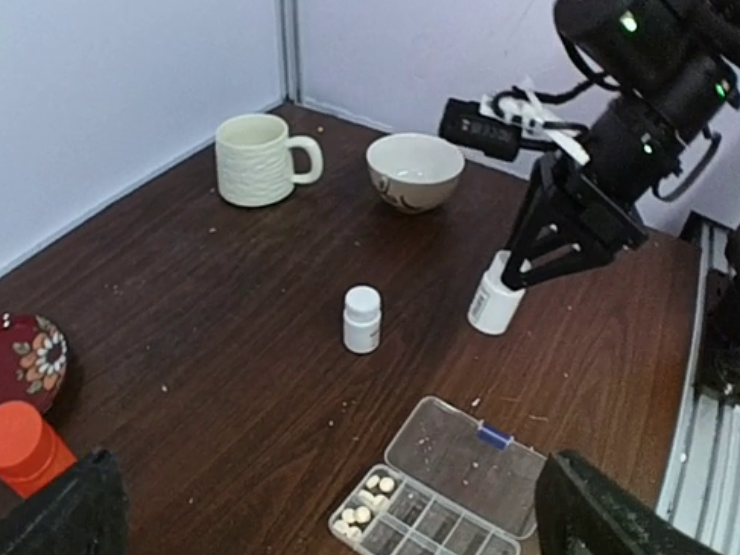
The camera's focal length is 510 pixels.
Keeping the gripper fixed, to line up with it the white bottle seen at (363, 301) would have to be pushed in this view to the left.
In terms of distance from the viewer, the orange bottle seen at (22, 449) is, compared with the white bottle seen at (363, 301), closer.
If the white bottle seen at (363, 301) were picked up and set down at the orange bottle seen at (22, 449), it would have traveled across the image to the left.
